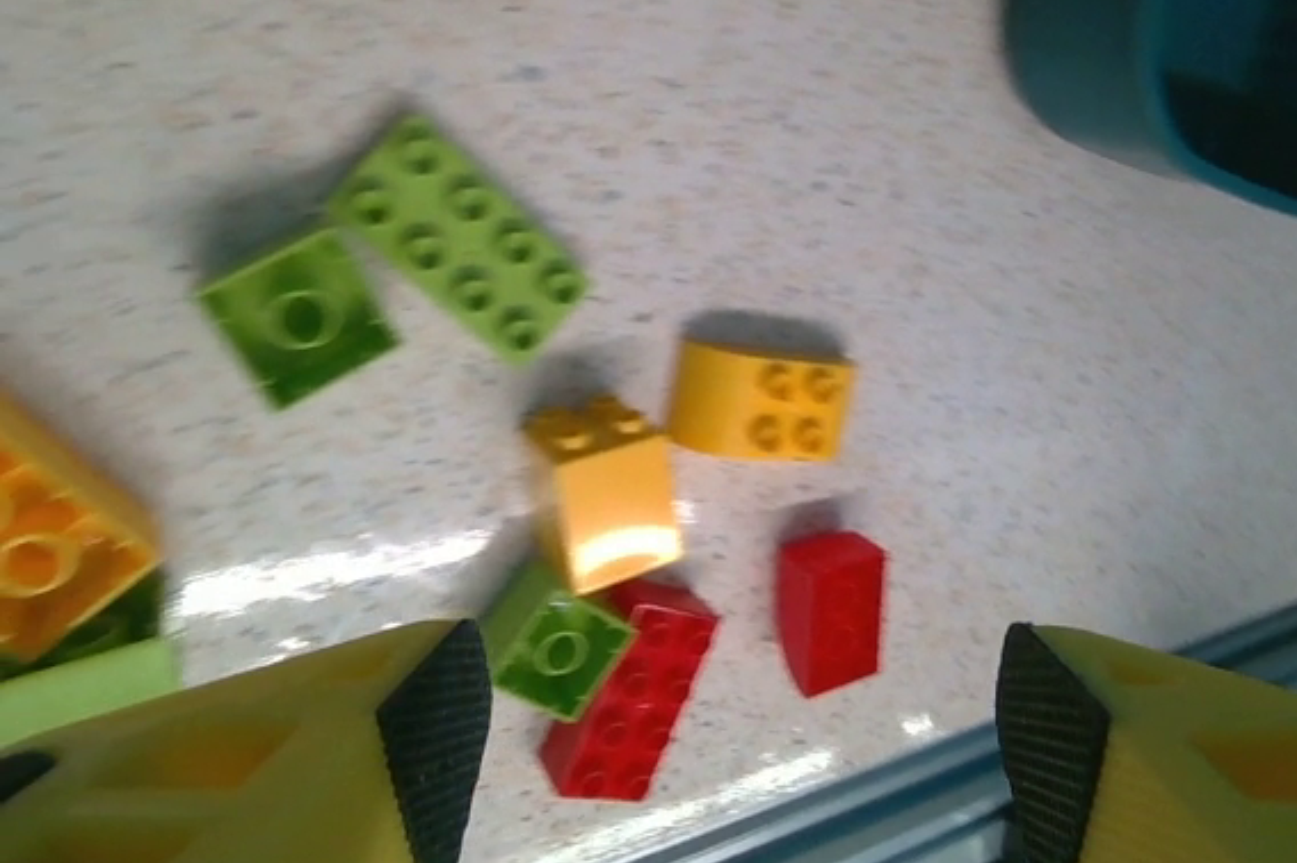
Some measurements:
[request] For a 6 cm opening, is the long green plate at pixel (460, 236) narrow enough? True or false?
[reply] true
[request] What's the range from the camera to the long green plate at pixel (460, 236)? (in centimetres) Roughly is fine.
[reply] approximately 22 cm
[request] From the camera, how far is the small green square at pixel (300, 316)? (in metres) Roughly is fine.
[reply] approximately 0.20 m
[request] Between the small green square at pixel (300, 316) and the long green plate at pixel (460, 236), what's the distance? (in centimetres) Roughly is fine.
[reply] approximately 4 cm
